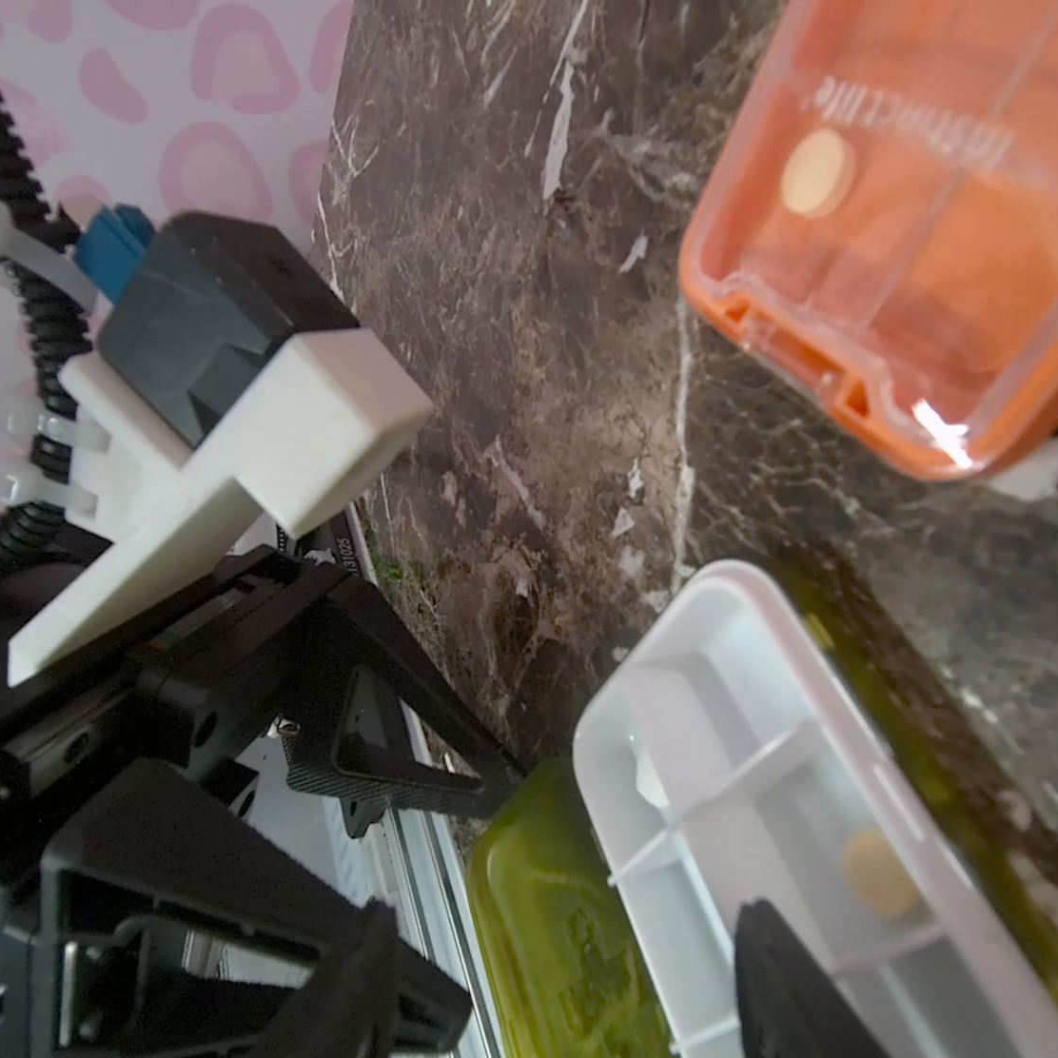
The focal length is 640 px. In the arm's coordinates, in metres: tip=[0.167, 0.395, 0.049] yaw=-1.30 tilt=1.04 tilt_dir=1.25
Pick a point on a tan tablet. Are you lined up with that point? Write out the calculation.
Tan tablet: pixel (881, 875)
Spot straight below the gripper: (687, 893)
Gap right in the picture ≈ 0.022 m
Gap up in the picture ≈ 0.005 m
Picture right, in the arm's axes = (cos(yaw), sin(yaw)) = (cos(-1.30), sin(-1.30)) = (0.267, -0.964)
Picture up, in the arm's axes = (-sin(yaw), cos(yaw)) = (0.964, 0.267)
Move = gap right × picture right + gap up × picture up = 0.022 × (0.267, -0.964) + 0.005 × (0.964, 0.267) = (0.011, -0.020) m
Goal = tip + move = (0.167, 0.395) + (0.011, -0.020) = (0.178, 0.375) m
Length of the move = √(0.011² + (-0.020)²) = 0.023 m
Lined up (within 0.02 m)? 0.023 ≥ 0.02, so no
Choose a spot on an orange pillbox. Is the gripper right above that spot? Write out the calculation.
Orange pillbox: pixel (1039, 216)
Spot straight below the gripper: (687, 893)
Gap right in the picture ≈ 0.049 m
Gap up in the picture ≈ 0.090 m
Picture right, in the arm's axes = (cos(yaw), sin(yaw)) = (cos(-1.30), sin(-1.30)) = (0.267, -0.964)
Picture up, in the arm's axes = (-sin(yaw), cos(yaw)) = (0.964, 0.267)
Move = gap right × picture right + gap up × picture up = 0.049 × (0.267, -0.964) + 0.090 × (0.964, 0.267) = (0.100, -0.023) m
Goal = tip + move = (0.167, 0.395) + (0.100, -0.023) = (0.267, 0.372) m
Length of the move = √(0.100² + (-0.023)²) = 0.103 m
Lined up (within 0.02 m)? 0.103 ≥ 0.02, so no
